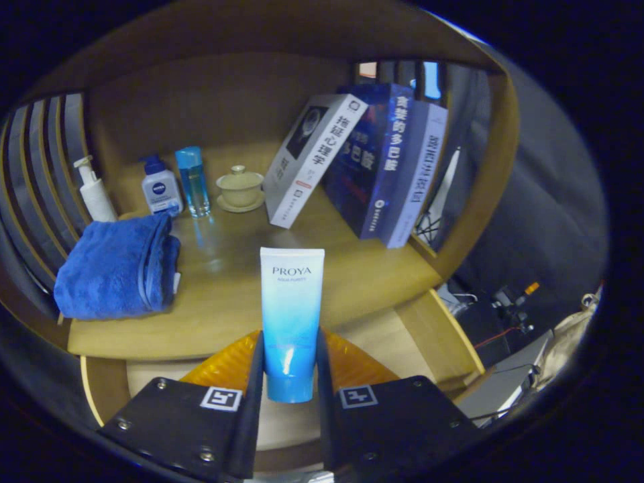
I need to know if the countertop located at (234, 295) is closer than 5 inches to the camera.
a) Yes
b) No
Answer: b) No
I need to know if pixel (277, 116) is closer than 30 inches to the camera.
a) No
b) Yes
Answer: b) Yes
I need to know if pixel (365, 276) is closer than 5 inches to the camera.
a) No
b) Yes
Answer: a) No
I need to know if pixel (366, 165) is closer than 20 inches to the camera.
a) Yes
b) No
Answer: a) Yes
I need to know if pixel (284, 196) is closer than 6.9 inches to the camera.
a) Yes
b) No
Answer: b) No
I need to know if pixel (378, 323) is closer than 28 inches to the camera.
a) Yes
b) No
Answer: a) Yes
